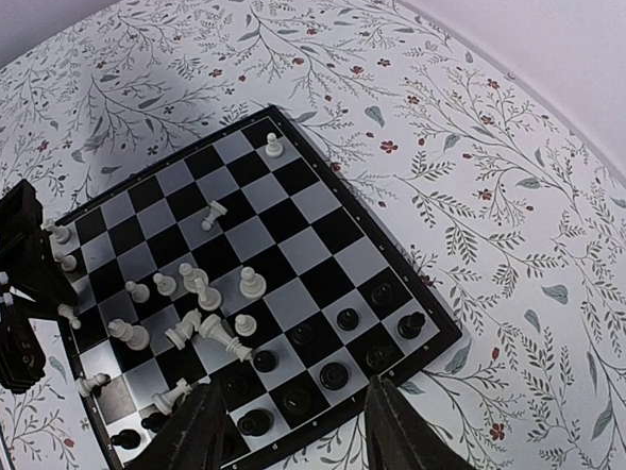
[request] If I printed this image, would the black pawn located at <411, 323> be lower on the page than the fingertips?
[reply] no
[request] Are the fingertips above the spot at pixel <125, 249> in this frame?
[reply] no
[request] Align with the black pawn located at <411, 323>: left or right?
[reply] right
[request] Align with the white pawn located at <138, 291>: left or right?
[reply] left
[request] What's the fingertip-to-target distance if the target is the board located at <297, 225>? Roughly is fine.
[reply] 20 cm
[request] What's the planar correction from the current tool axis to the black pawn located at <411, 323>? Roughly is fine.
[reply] right: 8 cm, down: 8 cm
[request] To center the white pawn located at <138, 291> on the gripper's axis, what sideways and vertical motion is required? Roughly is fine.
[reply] left: 12 cm, down: 8 cm
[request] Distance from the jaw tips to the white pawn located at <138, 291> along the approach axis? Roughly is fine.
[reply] 15 cm
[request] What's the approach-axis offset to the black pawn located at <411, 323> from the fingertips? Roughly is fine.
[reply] 11 cm
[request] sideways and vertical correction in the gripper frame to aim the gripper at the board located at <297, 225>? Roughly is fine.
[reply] right: 1 cm, down: 5 cm
